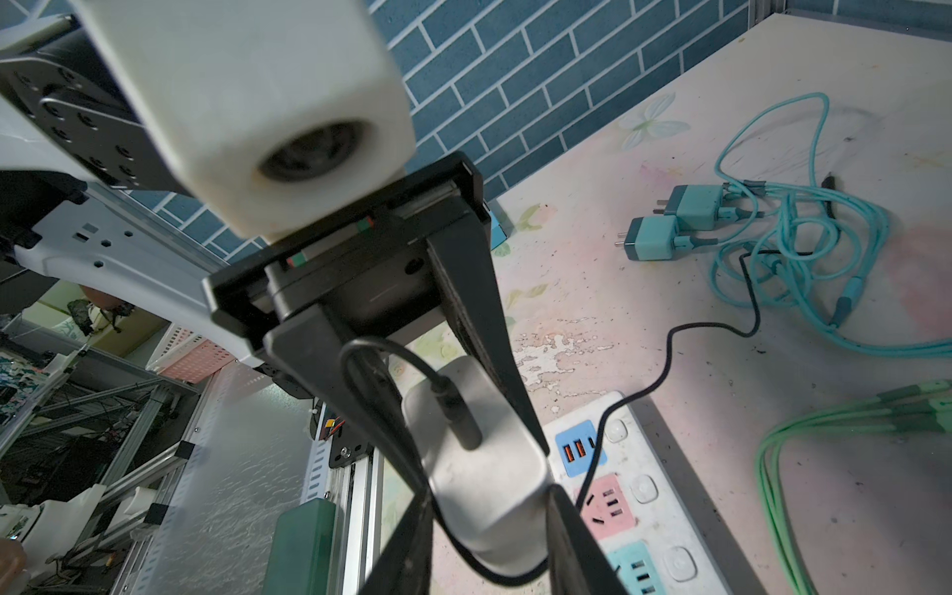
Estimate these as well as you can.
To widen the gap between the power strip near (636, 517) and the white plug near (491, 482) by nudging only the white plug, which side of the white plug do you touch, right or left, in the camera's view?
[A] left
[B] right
[B] right

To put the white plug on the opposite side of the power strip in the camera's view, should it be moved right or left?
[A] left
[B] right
[B] right

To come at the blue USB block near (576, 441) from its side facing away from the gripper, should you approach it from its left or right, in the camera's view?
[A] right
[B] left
[A] right

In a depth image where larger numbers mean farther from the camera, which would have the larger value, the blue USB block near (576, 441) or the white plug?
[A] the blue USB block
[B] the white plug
[A] the blue USB block

